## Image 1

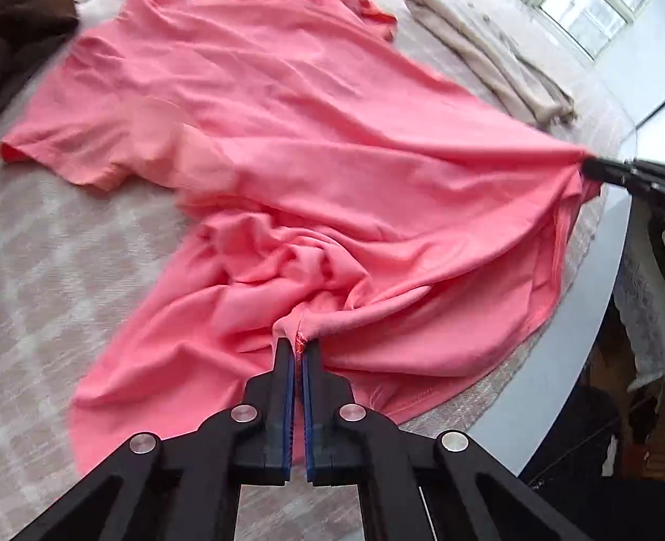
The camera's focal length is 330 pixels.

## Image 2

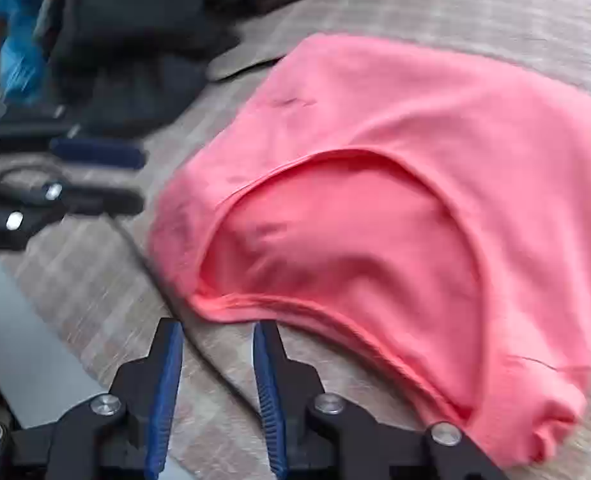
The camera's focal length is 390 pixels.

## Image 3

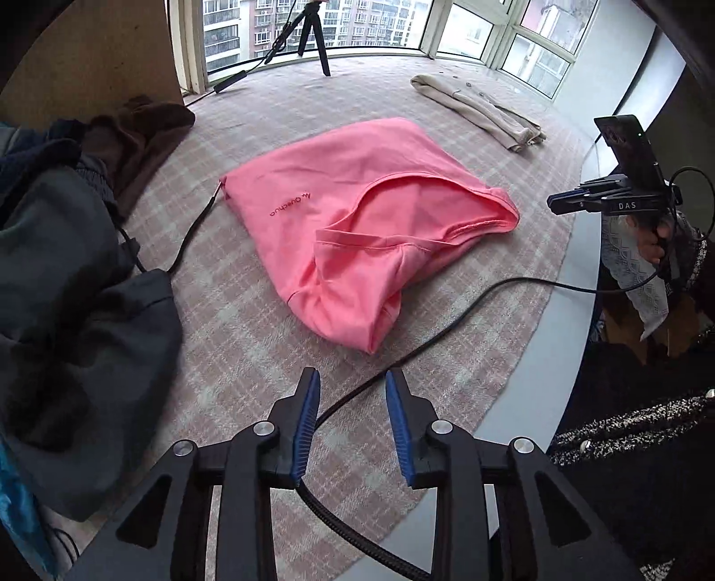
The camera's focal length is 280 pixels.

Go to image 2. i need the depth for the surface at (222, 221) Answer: 21.2 centimeters
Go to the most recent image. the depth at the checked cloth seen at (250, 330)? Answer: 18.4 centimeters
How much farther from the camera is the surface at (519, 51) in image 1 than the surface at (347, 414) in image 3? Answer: 17.7 centimeters
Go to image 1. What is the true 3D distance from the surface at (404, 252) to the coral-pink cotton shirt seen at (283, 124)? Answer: 11.2 centimeters
